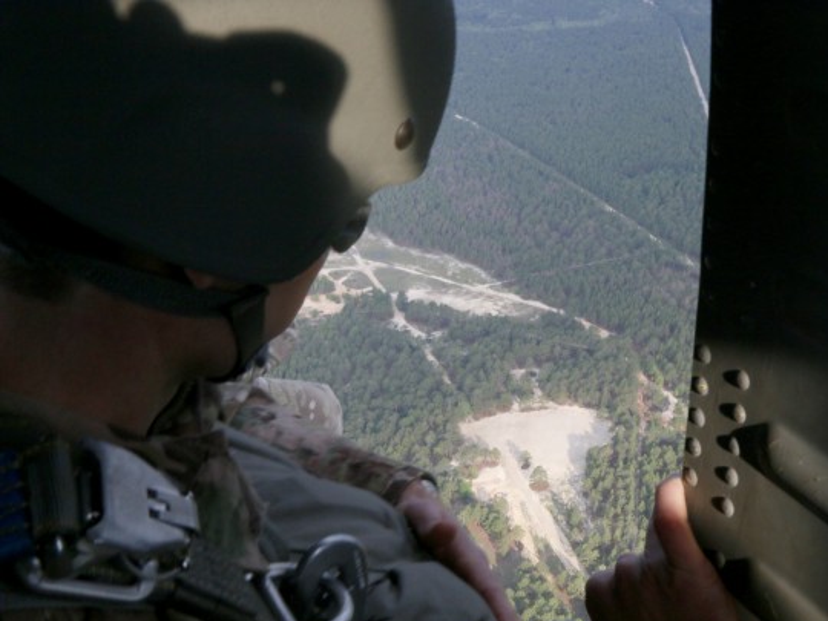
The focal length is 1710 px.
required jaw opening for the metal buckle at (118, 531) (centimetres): 7.0
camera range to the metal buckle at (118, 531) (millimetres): 895
